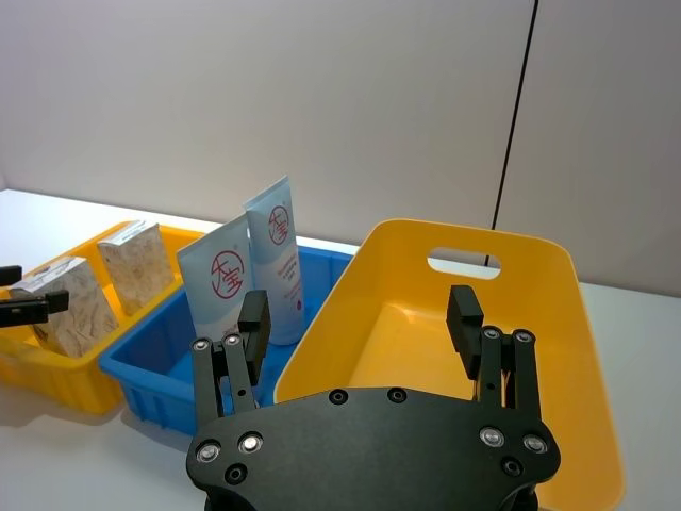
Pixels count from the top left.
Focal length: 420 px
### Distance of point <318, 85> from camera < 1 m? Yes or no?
Yes

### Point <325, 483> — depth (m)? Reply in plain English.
Depth: 0.100 m.

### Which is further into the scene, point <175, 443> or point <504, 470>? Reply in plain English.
Probably point <175, 443>.

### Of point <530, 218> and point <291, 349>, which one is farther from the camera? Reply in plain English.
Point <530, 218> is the farther one.

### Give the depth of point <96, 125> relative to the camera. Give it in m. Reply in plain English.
Approximately 0.707 m.

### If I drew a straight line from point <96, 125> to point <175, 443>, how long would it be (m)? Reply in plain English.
Close to 0.585 m.

